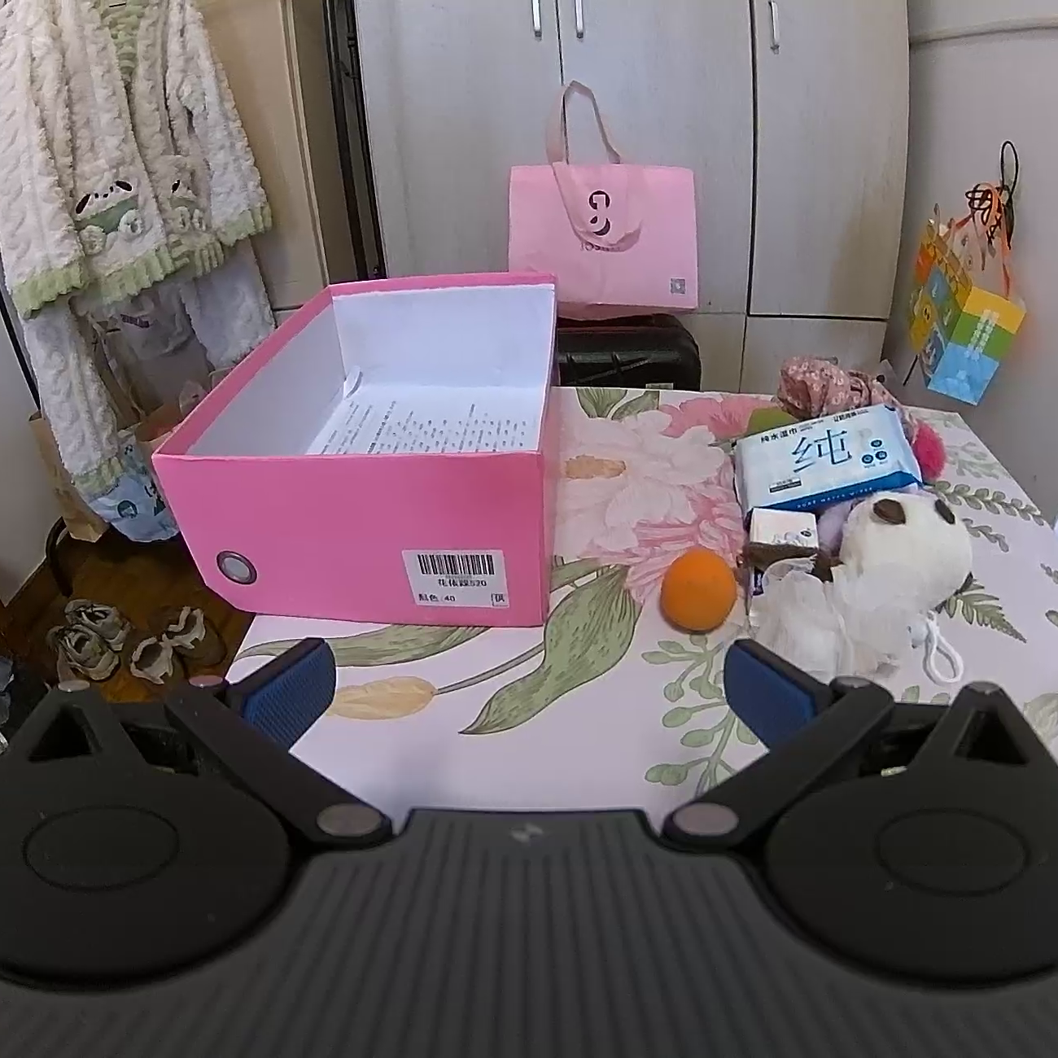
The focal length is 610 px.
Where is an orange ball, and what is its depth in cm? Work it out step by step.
Location: (700, 591)
Opposite edges: (683, 632), (714, 551)
Size in the image = sqrt((714 - 683)^2 + (632 - 551)^2) = 87 px
Physical size: about 4.5 cm
Distance from the camera = focal length * physical size / size in the image = 610 * 4.5 / 87 = 31.6 cm
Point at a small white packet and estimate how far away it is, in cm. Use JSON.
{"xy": [785, 530], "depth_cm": 34.0}
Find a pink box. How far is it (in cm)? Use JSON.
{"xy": [354, 538], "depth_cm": 28.1}
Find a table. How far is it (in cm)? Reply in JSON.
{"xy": [598, 733], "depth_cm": 26.2}
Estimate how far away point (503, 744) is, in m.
0.259
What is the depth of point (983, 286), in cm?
64.4
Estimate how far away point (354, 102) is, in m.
0.919
